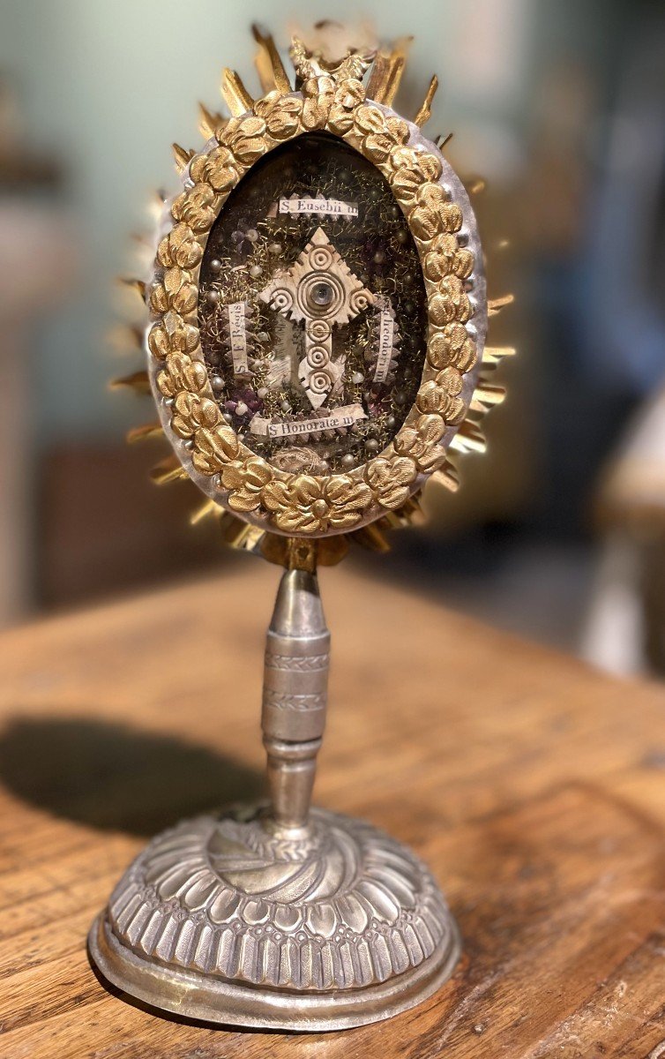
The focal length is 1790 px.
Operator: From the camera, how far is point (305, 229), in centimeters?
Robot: The distance from the camera to point (305, 229) is 36.1 centimeters.
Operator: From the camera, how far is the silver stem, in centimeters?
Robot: The distance from the camera to the silver stem is 38.3 centimeters.
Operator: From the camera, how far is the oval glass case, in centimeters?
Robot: The distance from the camera to the oval glass case is 36.4 centimeters.
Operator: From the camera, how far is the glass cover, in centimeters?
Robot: The distance from the camera to the glass cover is 36.4 centimeters.
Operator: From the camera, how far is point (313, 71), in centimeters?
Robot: The distance from the camera to point (313, 71) is 35.8 centimeters.
